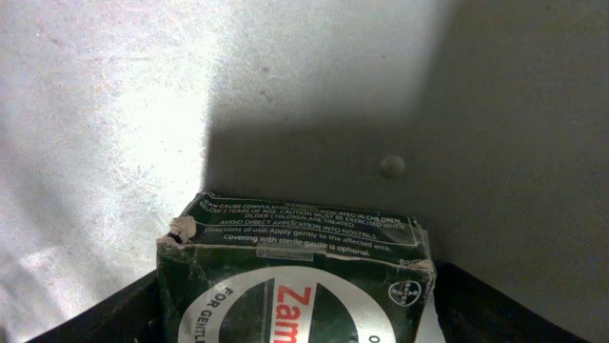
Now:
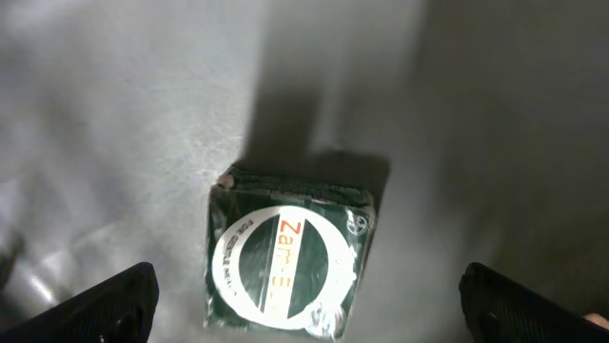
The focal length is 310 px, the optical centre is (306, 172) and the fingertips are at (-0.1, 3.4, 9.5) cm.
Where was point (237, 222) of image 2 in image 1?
[206, 293]
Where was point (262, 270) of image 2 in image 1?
out of view
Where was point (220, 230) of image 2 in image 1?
[176, 307]
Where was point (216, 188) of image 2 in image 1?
[166, 243]
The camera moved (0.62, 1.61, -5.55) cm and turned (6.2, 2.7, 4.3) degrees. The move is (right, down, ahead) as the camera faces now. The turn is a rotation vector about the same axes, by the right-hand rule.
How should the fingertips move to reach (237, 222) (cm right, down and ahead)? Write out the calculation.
Same point in image 1: (206, 293)
Lens distortion: small
Corrected for the turn = (206, 293) rotated by (-6.2, -2.7, -4.3) degrees = (195, 344)
Shift in y = 344 - 222 = 122 px
Pixels from centre = 344 - 172 = 172 px
Depth = (focal length × move down - pixels from centre × move ahead) / shift = (310 × 1.61 - 172 × (-5.55)) / 122 = (499.1 - (-954.6)) / 122 = 1453.7 / 122 = 11.9 cm
Right of the camera = (x - centre x) × depth / focal length = (237 - 306) × 11.9 / 310 = -2.6 cm
Down from the camera = (y - centre y) × depth / focal length = (222 - 172) × 11.9 / 310 = 1.9 cm
From the fingertips = (right, down, depth) - fingertips = (-2.6, 1.9, 11.9) - (-0.1, 3.4, 9.5) = (-2.5, -1.5, 2.4) cm
Is that point where the fingertips would close? no
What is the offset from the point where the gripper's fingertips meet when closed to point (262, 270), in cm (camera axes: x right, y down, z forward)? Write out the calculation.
Same point in image 1: out of view, so can't triangulate
Depth ≈ 11.9 cm
Right of the camera = (x - centre x) × depth / focal length = (262 - 306) × 11.9 / 310 = -1.7 cm
Down from the camera = (y - centre y) × depth / focal length = (270 - 172) × 11.9 / 310 = 3.8 cm
From the fingertips = (right, down, depth) - fingertips = (-1.7, 3.8, 11.9) - (-0.1, 3.4, 9.5) = (-1.6, 0.4, 2.4) cm
Is that point where the fingertips would close? no
